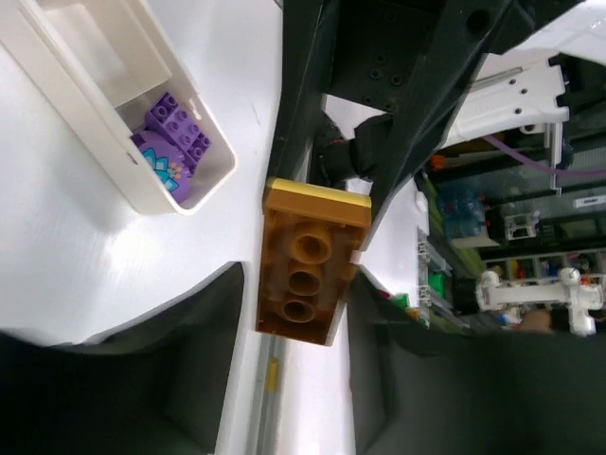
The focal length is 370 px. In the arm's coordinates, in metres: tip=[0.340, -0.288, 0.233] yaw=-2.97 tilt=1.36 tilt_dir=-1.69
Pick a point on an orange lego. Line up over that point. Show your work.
Orange lego: at (316, 225)
Going straight down, the gripper lands at: (61, 308)
Gap right in the image ≈ -0.024 m (measured in the arm's xy plane; from this camera angle, the point appears right of the landing spot)
Gap up in the image ≈ 0.007 m
Image right, in the arm's axes = (cos(yaw), sin(yaw)) = (cos(-2.97), sin(-2.97)) = (-0.985, -0.171)
Image up, in the arm's axes = (-sin(yaw), cos(yaw)) = (0.171, -0.985)
Move = gap right × image right + gap up × image up = -0.024 × (-0.985, -0.171) + 0.007 × (0.171, -0.985) = (0.025, -0.003) m
Target = tip + move = (0.340, -0.288) + (0.025, -0.003) = (0.365, -0.291) m
Length of the move = √(0.025² + (-0.003)²) = 0.025 m
Lined up before the move (within 0.02 m)? 0.025 ≥ 0.02, so no
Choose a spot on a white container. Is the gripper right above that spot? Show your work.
White container: at (99, 57)
Going straight down, the gripper lands at: (61, 308)
Gap right in the image ≈ -0.017 m (measured in the arm's xy plane; from this camera angle, the point appears right of the landing spot)
Gap up in the image ≈ 0.217 m
Image right, in the arm's axes = (cos(yaw), sin(yaw)) = (cos(-2.97), sin(-2.97)) = (-0.985, -0.171)
Image up, in the arm's axes = (-sin(yaw), cos(yaw)) = (0.171, -0.985)
Move = gap right × image right + gap up × image up = -0.017 × (-0.985, -0.171) + 0.217 × (0.171, -0.985) = (0.054, -0.211) m
Target = tip + move = (0.340, -0.288) + (0.054, -0.211) = (0.394, -0.499) m
Length of the move = √(0.054² + (-0.211)²) = 0.218 m
Lined up (within 0.02 m)? 0.218 ≥ 0.02, so no
